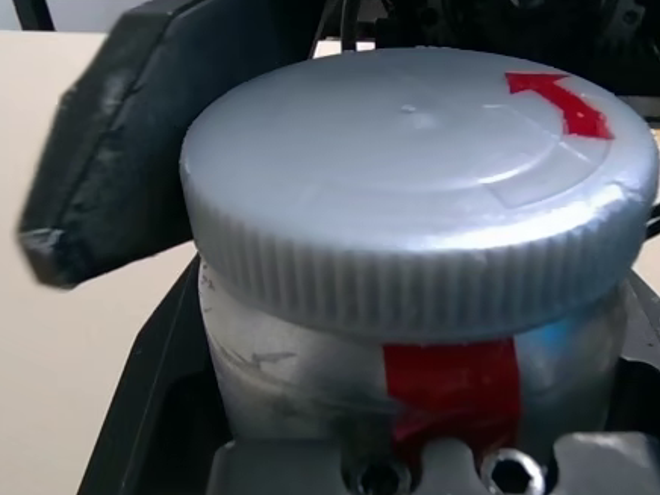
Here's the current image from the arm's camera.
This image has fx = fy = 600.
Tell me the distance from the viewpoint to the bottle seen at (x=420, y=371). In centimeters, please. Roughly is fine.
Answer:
7 centimeters
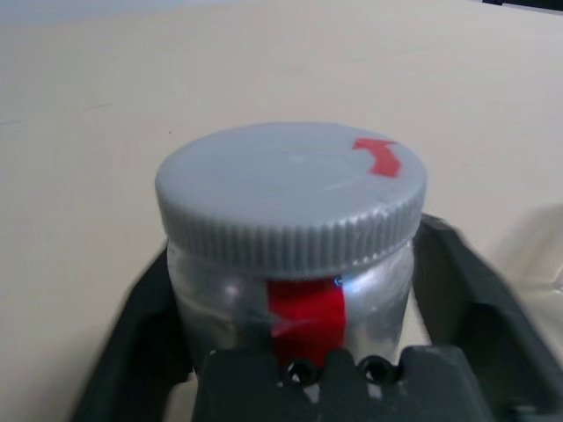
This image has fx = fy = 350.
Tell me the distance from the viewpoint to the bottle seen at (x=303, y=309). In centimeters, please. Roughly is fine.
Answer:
7 centimeters
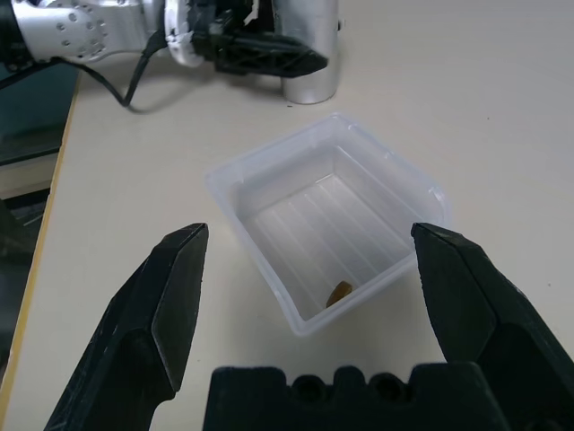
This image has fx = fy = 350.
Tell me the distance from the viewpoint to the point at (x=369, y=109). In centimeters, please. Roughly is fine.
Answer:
31 centimeters
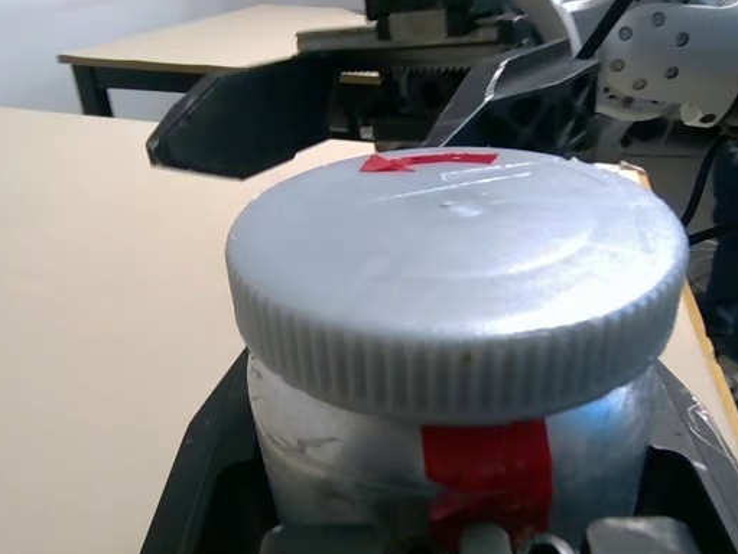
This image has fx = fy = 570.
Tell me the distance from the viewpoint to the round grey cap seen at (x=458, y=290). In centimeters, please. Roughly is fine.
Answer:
6 centimeters
